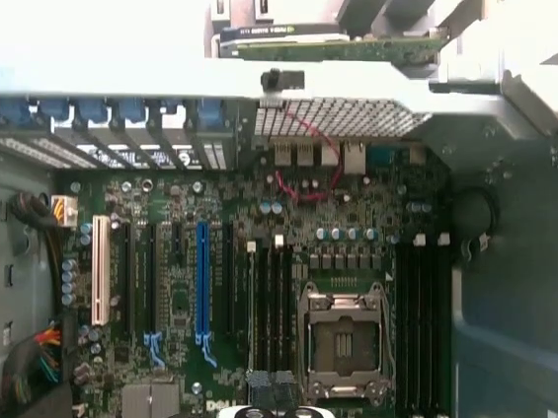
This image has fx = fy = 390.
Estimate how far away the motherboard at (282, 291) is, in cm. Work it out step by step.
Actual size ≈ 27.5 cm
Edges: (70, 312), (397, 280)
Size in the image = √((397 - 70)² + (312 - 280)²) = 329 px
Distance = focal length × actual size / size in the image = 390 × 27.5 / 329 = 32.6 cm
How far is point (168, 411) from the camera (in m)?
0.315
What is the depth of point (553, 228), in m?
0.227
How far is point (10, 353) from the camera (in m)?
0.258
